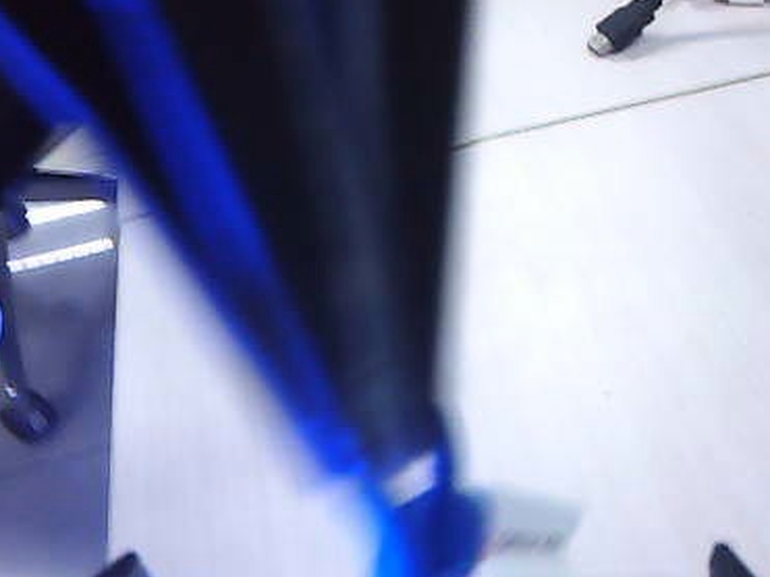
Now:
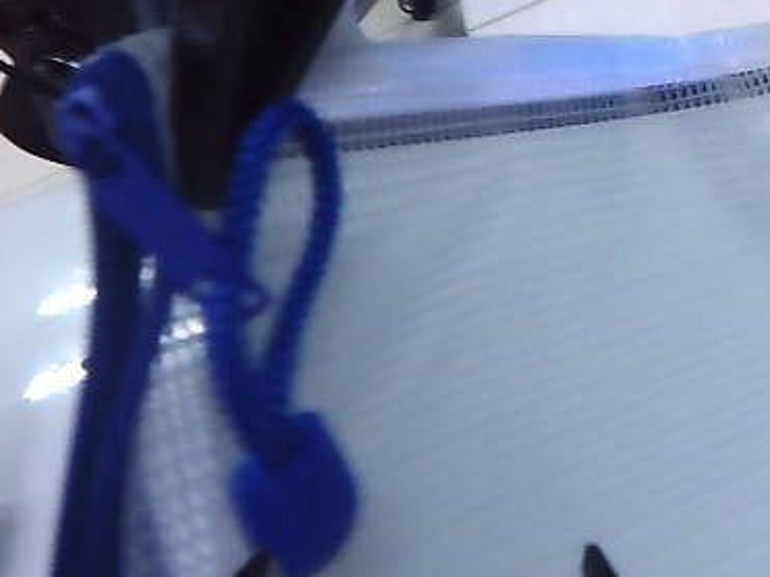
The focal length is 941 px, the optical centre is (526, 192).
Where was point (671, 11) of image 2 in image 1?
hidden
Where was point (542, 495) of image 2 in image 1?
out of view
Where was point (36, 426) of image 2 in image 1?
out of view
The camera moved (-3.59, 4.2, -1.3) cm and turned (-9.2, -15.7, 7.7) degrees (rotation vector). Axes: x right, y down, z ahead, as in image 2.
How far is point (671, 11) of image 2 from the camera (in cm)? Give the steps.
In image 1: hidden, so can't triangulate
Depth ~ 45.1 cm
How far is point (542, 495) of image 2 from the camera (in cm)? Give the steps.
In image 1: out of view, so can't triangulate
Depth ~ 27.9 cm
